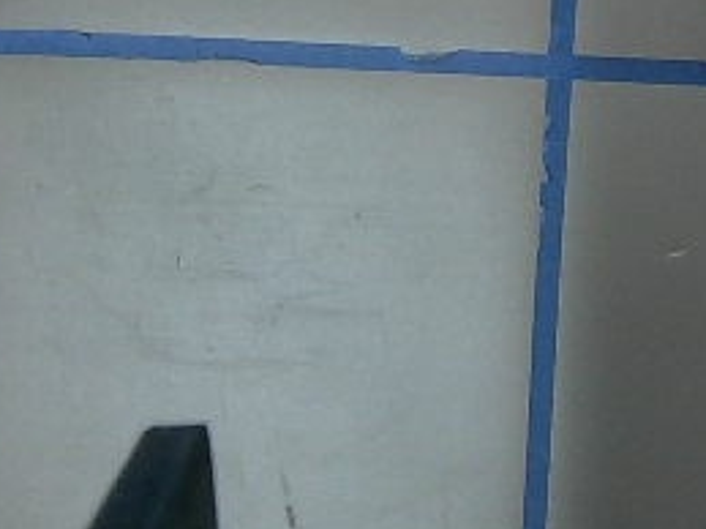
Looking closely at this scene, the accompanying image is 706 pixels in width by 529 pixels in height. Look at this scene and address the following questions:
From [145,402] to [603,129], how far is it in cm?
22.0

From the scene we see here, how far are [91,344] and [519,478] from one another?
18.5 centimetres

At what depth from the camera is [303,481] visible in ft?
1.802

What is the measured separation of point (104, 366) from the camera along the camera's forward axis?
549 mm

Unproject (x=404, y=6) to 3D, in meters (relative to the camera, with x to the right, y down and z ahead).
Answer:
(0.020, -0.102, 0.498)

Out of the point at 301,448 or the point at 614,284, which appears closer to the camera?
the point at 614,284

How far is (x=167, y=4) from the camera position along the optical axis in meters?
0.511

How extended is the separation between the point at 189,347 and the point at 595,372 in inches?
6.59

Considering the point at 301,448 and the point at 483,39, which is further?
the point at 301,448

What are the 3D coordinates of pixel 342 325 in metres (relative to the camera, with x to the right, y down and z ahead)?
(-0.004, 0.025, 0.532)

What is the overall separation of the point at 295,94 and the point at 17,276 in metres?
0.138

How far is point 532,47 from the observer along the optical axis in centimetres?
49.5

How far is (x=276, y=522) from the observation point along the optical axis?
55.5 cm

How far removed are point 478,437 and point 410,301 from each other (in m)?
0.064

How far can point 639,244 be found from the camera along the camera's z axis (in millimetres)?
507

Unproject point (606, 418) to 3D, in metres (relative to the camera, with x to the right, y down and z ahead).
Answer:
(0.104, 0.064, 0.526)

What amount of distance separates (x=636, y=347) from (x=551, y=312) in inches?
1.48

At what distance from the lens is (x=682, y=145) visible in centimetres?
49.6

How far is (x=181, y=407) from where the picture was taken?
0.549 metres

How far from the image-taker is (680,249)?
50.5 cm
